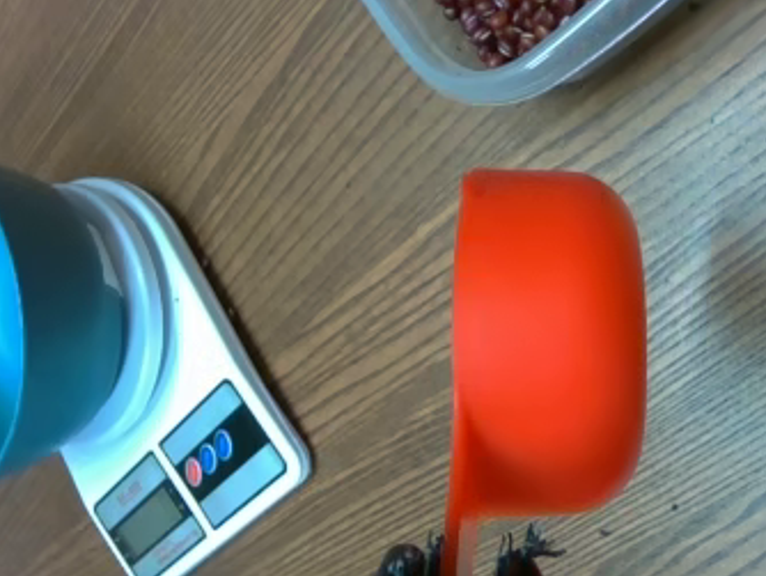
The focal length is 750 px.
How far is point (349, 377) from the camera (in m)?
0.36
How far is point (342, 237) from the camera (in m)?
0.35
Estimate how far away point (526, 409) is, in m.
0.09
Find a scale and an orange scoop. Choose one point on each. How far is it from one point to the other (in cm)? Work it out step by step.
Scale: pixel (186, 457), depth ≈ 38.6 cm
Orange scoop: pixel (549, 265), depth ≈ 9.3 cm
Difference in the image plane ≈ 18.2 cm
Depth difference = 38.6 - 9.3 = 29.3 cm
Straight-line distance = √(difference in the image plane² + depth difference²) = √(18.2² + 29.3²) = 34.5 cm
